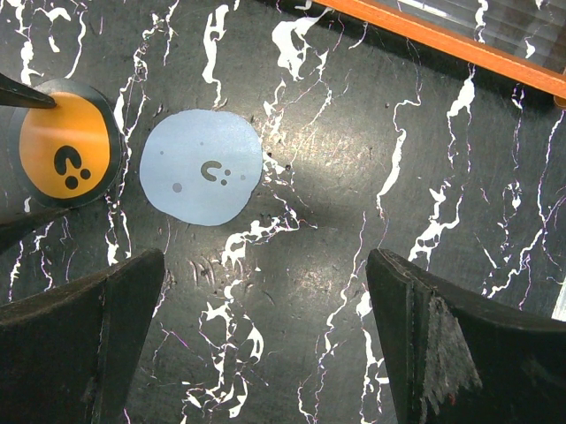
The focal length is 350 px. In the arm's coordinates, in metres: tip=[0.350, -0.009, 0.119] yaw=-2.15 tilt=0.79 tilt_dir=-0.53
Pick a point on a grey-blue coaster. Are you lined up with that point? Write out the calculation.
Grey-blue coaster: pixel (201, 156)
Going straight down, the gripper lands at: (274, 225)
Gap right in the picture ≈ -0.053 m
Gap up in the picture ≈ 0.049 m
Picture right, in the arm's axes = (cos(yaw), sin(yaw)) = (cos(-2.15), sin(-2.15)) = (-0.547, -0.837)
Picture up, in the arm's axes = (-sin(yaw), cos(yaw)) = (0.837, -0.547)
Move = gap right * picture right + gap up * picture up = -0.053 * (-0.547, -0.837) + 0.049 * (0.837, -0.547) = (0.070, 0.018) m
New position = tip + move = (0.350, -0.009) + (0.070, 0.018) = (0.420, 0.009) m
Length of the move = sqrt(0.070^2 + 0.018^2) = 0.072 m
Lined up (within 0.02 m)? 0.072 >= 0.02, so no
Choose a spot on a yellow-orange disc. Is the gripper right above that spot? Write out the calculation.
Yellow-orange disc: pixel (67, 134)
Going straight down, the gripper lands at: (274, 225)
Gap right in the picture ≈ -0.148 m
Gap up in the picture ≈ 0.064 m
Picture right, in the arm's axes = (cos(yaw), sin(yaw)) = (cos(-2.15), sin(-2.15)) = (-0.547, -0.837)
Picture up, in the arm's axes = (-sin(yaw), cos(yaw)) = (0.837, -0.547)
Move = gap right * picture right + gap up * picture up = -0.148 * (-0.547, -0.837) + 0.064 * (0.837, -0.547) = (0.135, 0.089) m
New position = tip + move = (0.350, -0.009) + (0.135, 0.089) = (0.485, 0.080) m
Length of the move = sqrt(0.135^2 + 0.089^2) = 0.162 m
Lined up (within 0.02 m)? 0.162 >= 0.02, so no
